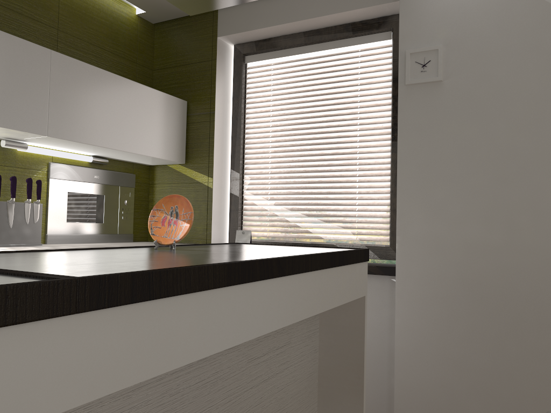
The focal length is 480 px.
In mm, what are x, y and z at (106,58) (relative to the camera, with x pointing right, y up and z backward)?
(-1092, 956, -3088)

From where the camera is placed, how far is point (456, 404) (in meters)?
2.30

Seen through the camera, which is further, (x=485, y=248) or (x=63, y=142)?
(x=63, y=142)

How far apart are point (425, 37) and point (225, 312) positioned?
1.97m

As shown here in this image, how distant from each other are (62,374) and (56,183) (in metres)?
2.29

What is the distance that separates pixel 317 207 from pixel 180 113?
3.70ft

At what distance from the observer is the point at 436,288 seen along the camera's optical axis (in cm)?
236

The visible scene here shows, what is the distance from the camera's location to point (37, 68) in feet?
7.51

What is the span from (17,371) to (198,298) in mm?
395

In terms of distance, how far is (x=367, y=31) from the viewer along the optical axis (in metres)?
2.88

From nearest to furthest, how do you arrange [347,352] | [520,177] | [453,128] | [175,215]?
[175,215] < [347,352] < [520,177] < [453,128]

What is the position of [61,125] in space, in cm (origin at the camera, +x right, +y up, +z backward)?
(-108, 41, -240)

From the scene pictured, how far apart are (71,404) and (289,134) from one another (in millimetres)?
2585

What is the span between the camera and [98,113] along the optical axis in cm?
261

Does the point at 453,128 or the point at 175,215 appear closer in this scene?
the point at 175,215

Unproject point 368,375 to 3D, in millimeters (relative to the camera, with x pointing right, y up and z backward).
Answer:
(512, -926, -2618)

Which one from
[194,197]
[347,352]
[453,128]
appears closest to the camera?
[347,352]

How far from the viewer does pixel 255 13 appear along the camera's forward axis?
308 centimetres

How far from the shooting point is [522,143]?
2218 mm

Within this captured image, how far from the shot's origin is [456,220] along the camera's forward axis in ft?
7.67

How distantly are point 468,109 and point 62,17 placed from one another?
91.6 inches

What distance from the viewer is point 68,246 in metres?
2.52

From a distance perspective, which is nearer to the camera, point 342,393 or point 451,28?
point 342,393
